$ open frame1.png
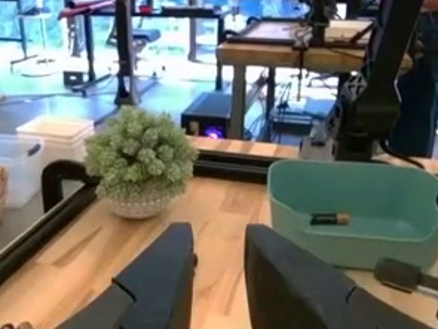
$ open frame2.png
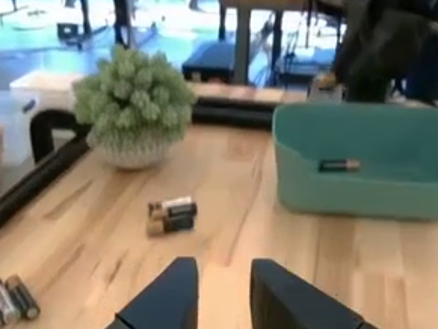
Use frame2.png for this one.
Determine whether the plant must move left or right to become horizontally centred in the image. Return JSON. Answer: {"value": "right"}
